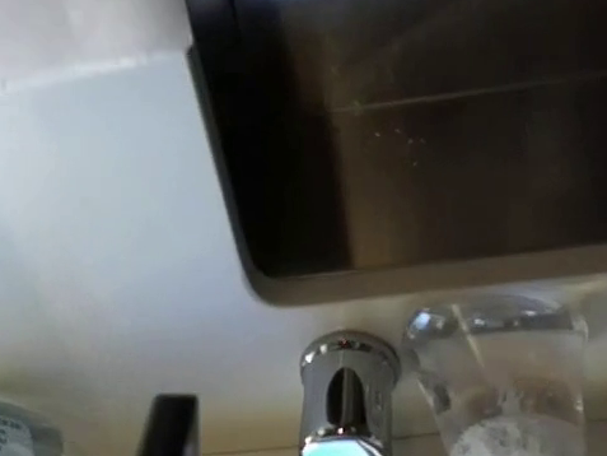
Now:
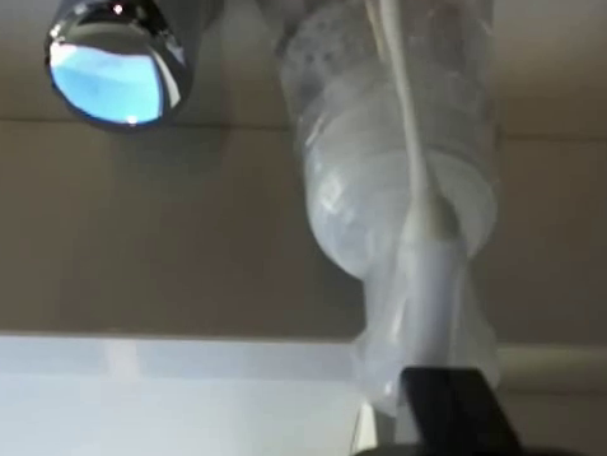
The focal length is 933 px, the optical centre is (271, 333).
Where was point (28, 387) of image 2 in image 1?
out of view
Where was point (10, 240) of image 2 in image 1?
out of view
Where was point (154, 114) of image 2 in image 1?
out of view
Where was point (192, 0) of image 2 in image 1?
[383, 392]
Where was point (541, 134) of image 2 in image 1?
out of view
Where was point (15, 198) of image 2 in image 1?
out of view
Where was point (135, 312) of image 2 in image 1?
out of view
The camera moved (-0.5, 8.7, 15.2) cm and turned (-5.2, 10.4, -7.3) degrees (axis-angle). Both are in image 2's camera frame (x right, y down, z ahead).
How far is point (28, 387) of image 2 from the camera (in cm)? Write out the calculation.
Match in image 1: out of view, so can't triangulate
Depth ≈ 28.9 cm
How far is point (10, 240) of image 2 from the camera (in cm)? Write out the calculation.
Match in image 1: out of view, so can't triangulate
Depth ≈ 29.6 cm
